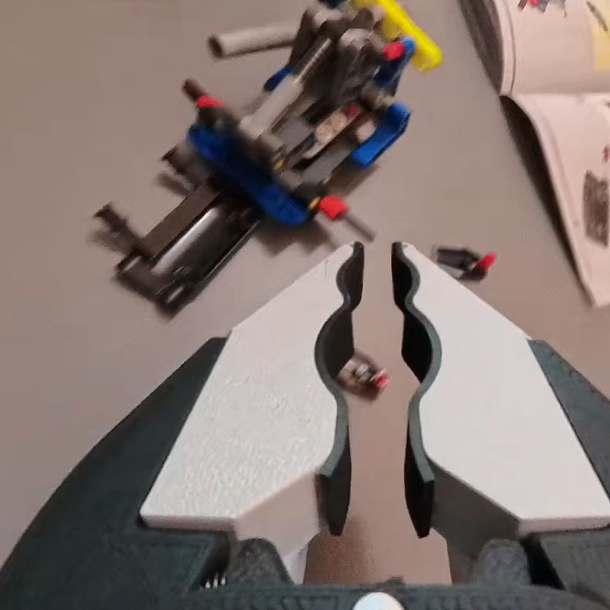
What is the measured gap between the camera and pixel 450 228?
0.222m

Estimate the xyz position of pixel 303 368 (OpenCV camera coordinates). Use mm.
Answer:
(1, 11, 89)

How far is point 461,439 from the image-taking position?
0.072 meters

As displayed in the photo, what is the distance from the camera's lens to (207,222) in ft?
0.631

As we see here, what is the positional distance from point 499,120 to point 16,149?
223 millimetres

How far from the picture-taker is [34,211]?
0.183 meters

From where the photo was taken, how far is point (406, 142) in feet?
0.754

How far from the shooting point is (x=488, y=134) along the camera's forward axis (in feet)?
0.803

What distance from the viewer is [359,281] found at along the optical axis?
5.00 inches

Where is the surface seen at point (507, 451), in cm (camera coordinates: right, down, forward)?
(3.1, 2.2, 6.9)

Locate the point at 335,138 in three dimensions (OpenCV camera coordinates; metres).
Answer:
(0.015, -0.070, 0.197)

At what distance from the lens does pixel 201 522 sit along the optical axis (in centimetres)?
6.7

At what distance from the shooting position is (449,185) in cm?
22.9
